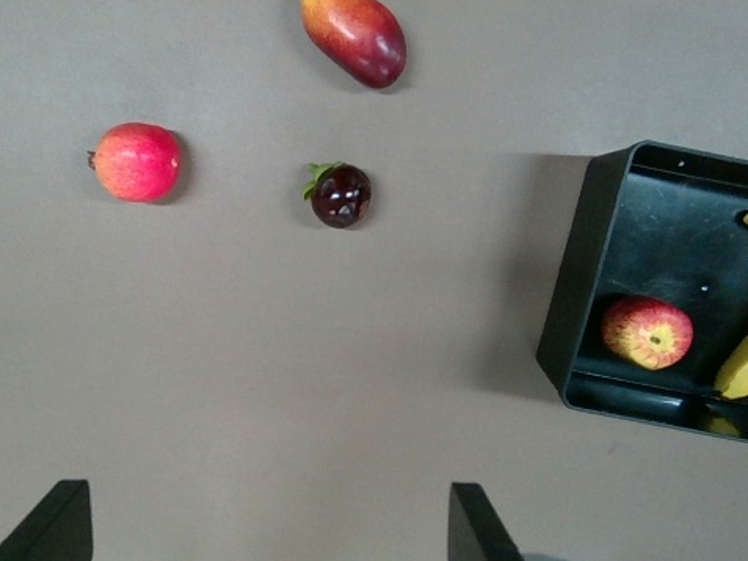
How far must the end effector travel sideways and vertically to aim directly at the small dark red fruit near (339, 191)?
3.9 centimetres to the right; 11.2 centimetres up
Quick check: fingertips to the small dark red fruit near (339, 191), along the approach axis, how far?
About 41.4 centimetres
